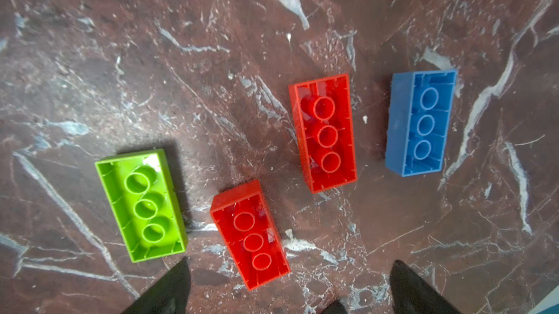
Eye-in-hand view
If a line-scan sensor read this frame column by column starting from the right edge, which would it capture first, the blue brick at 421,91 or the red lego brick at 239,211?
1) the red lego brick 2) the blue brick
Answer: 2
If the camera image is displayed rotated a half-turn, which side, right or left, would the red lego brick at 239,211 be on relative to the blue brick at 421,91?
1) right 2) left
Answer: 1
